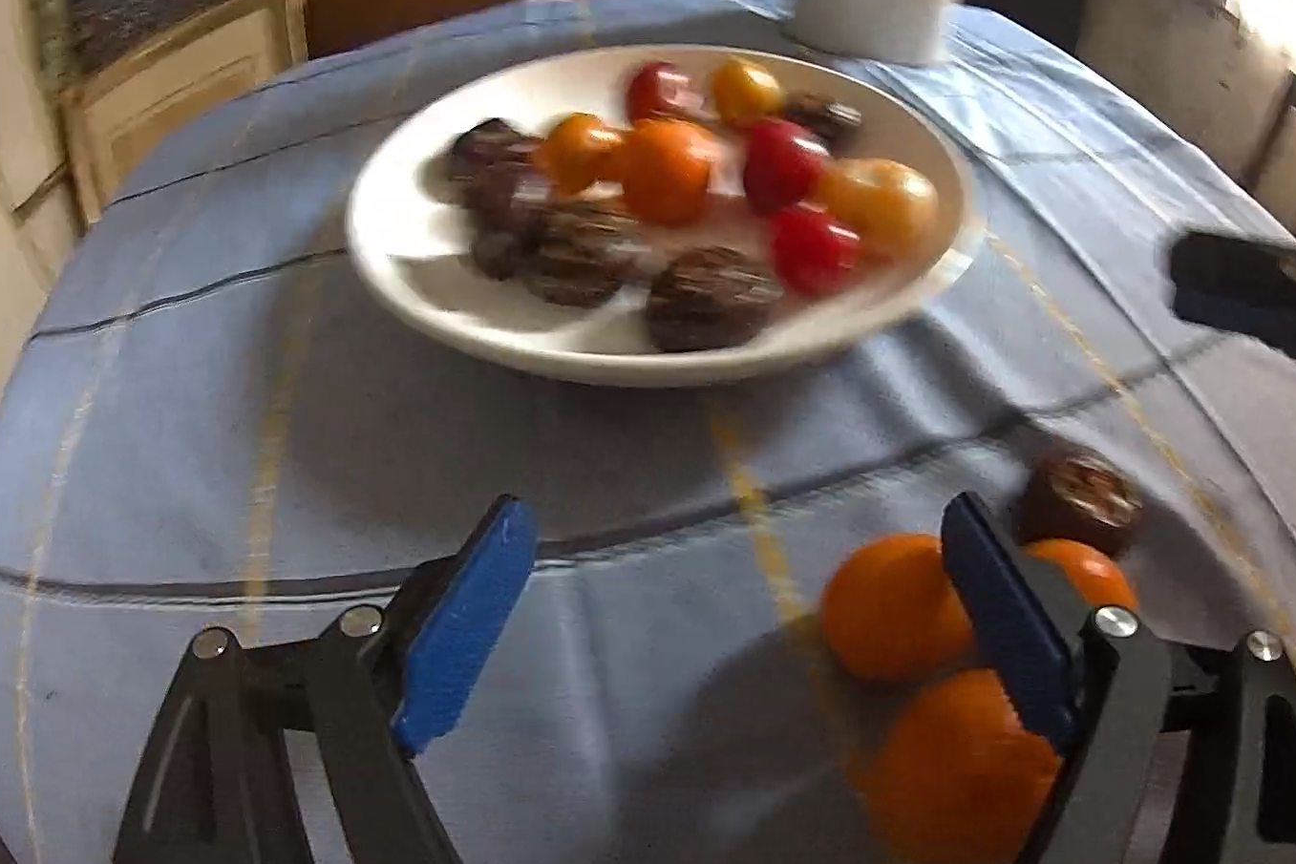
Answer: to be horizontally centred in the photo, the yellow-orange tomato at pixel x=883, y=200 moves left.
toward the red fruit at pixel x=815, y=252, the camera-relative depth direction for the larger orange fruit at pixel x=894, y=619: farther
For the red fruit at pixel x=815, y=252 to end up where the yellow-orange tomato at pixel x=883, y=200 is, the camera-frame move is 26 millimetres right, 21 millimetres up and 9 millimetres forward.
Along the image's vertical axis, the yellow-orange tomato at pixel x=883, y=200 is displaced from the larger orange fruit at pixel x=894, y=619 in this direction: up.
